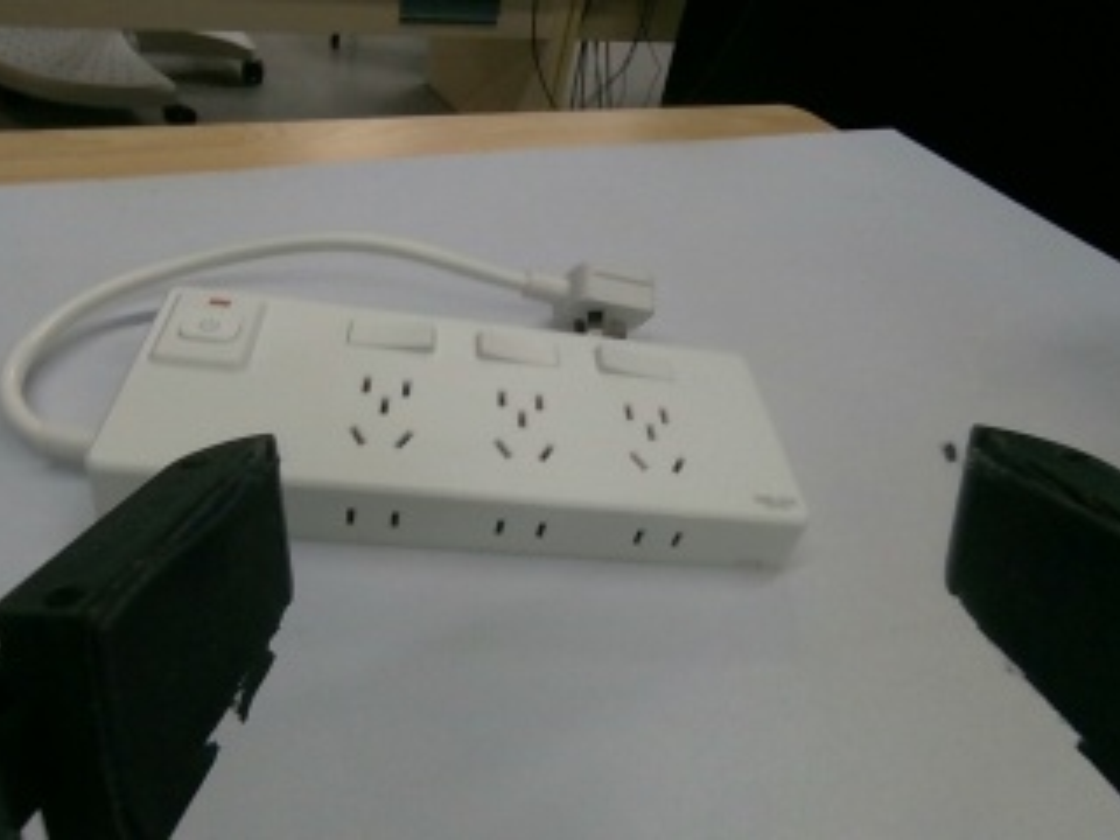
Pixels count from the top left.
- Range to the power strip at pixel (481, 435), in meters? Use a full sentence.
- The camera is separated from the power strip at pixel (481, 435) by 0.239m.
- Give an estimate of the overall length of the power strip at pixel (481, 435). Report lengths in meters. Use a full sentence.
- At its longest, the power strip at pixel (481, 435) measures roughly 0.210m.
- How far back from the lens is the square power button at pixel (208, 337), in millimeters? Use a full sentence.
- The square power button at pixel (208, 337) lies at roughly 242mm from the camera.
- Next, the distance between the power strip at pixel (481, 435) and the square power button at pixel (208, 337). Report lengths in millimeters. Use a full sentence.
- From the power strip at pixel (481, 435) to the square power button at pixel (208, 337) it is 93mm.
